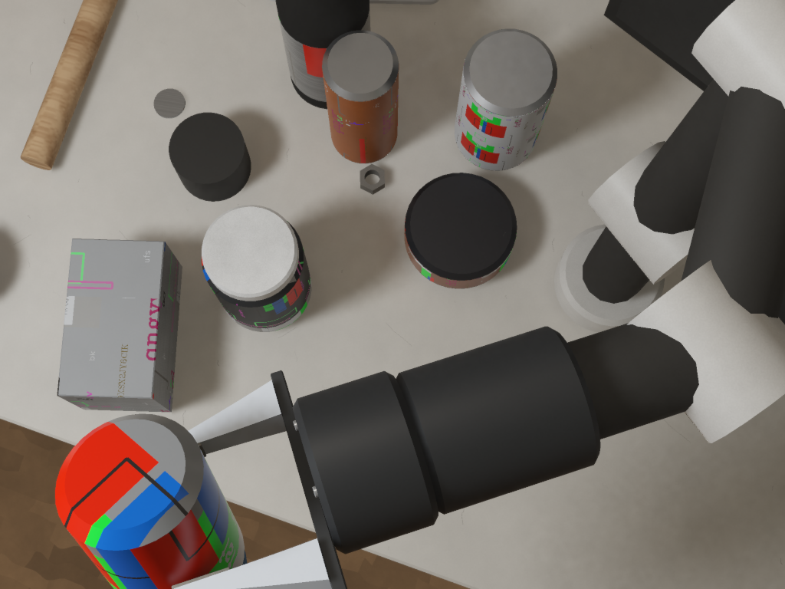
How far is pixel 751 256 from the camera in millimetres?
509

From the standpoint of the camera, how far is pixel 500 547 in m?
0.850

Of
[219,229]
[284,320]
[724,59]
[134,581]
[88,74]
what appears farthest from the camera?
[88,74]

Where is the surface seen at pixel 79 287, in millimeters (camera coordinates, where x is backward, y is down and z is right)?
(-817, -5, -222)

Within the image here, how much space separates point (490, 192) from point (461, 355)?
377mm

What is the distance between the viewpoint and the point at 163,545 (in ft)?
1.508

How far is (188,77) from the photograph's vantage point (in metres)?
0.934

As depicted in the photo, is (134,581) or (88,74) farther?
(88,74)

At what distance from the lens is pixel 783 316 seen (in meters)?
0.880

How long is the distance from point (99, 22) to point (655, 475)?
0.559 metres

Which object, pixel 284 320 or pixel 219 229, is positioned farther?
pixel 284 320

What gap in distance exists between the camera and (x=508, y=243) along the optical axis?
0.867 m

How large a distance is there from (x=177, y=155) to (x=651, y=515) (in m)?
0.445

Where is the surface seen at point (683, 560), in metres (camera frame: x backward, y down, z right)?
(-0.848, 0.195, 0.214)

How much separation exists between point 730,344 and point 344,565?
129.4 centimetres

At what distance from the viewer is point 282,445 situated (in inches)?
34.10

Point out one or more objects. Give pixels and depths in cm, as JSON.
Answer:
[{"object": "jar", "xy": [146, 505], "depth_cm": 45.7}]

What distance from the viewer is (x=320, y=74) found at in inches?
34.00
